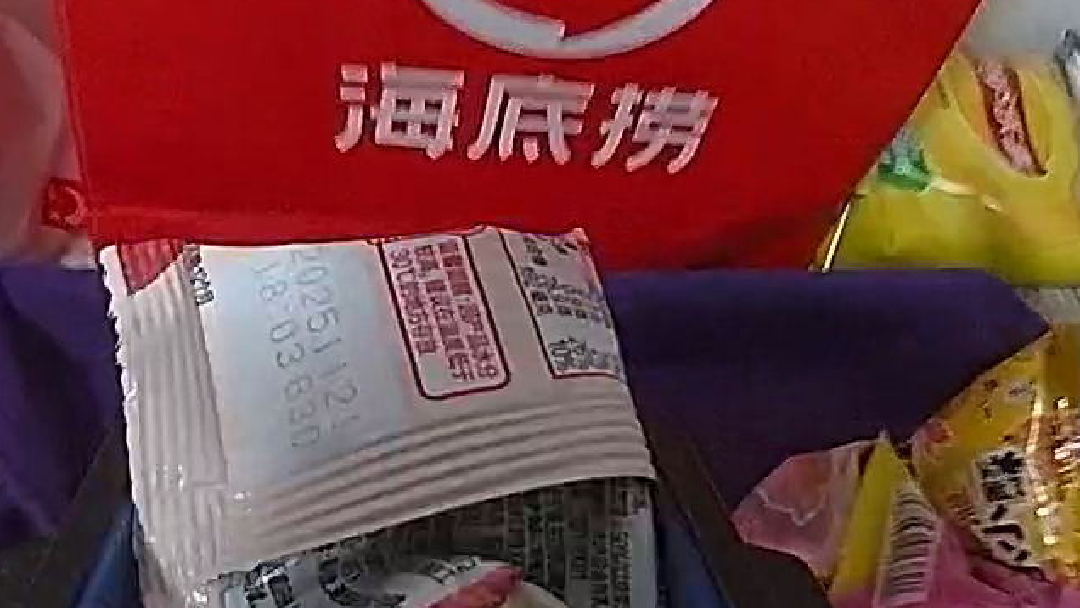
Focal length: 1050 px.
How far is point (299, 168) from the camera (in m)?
0.266
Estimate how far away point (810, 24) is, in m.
0.238
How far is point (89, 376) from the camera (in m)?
0.281
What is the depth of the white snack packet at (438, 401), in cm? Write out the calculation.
Real span ≈ 4.9 cm
Opposite edges: (128, 441), (622, 378)
Apparent span = √((622 − 128)² + (441 − 378)²) = 498 px
Depth = focal length × real span / apparent span = 1050 × 4.9 / 498 = 10.3 cm
